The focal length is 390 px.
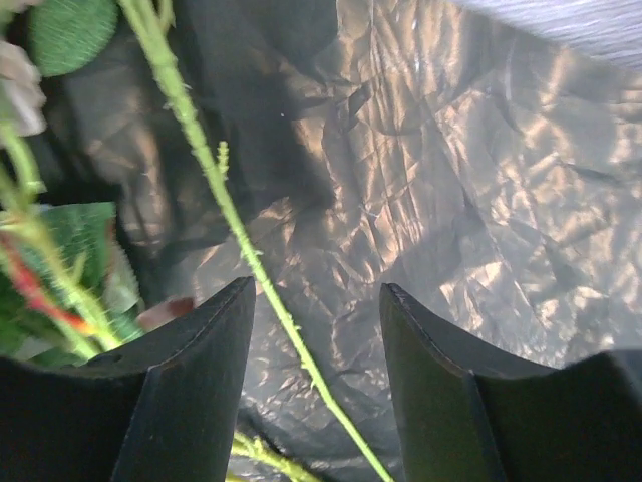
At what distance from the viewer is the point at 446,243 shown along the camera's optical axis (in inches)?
7.91

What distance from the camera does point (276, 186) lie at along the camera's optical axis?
16.9cm

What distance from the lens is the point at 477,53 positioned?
160mm

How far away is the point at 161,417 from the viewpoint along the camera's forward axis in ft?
0.204

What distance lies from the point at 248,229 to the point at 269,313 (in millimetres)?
48

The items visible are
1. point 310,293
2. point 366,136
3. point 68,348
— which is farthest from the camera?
point 310,293

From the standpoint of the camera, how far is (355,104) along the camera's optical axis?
160 millimetres

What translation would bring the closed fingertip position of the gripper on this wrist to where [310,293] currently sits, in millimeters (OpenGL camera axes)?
(-3, -9, -49)

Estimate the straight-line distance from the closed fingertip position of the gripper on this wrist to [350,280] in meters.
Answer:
0.054

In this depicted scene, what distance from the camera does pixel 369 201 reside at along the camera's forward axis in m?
0.182

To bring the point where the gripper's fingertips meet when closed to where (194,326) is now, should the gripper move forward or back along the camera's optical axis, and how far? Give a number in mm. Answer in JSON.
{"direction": "back", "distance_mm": 55}

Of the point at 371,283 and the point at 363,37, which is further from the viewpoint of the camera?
the point at 371,283

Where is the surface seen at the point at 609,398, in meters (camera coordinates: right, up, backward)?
(0.025, -0.014, -0.034)

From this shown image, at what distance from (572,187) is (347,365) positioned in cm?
15.2

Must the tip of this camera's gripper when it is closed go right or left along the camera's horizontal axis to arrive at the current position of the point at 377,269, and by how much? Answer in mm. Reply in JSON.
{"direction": "right", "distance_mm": 31}

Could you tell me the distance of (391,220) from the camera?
18.9 centimetres

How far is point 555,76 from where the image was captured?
0.171 metres

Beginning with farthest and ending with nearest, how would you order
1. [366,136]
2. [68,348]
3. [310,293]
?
[310,293], [366,136], [68,348]

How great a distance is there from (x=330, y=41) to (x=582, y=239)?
169 mm

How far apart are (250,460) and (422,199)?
0.630 feet

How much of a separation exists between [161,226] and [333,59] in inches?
3.82

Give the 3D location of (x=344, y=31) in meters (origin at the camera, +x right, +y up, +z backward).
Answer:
(0.008, 0.078, -0.146)

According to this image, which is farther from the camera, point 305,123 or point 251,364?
point 251,364

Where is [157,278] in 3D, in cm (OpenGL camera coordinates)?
(-7.4, -1.7, -17.5)

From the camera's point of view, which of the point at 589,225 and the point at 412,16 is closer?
the point at 412,16

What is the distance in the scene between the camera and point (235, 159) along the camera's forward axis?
6.28 inches

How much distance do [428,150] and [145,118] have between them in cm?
11.7
